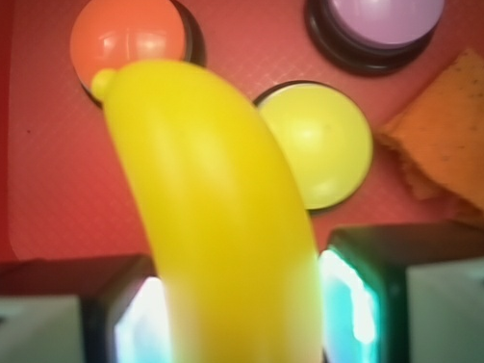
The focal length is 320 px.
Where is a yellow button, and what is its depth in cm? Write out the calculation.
Pixel: (320, 143)
Edge pixels: (296, 82), (351, 194)
Apparent size = sqrt((351 - 296)^2 + (194 - 82)^2) = 125 px
True size ≈ 7.2 cm
Depth = focal length * true size / apparent size = 320 * 7.2 / 125 = 18.4 cm
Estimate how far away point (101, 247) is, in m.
0.21
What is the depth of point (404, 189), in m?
0.21
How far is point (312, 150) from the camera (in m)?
0.18
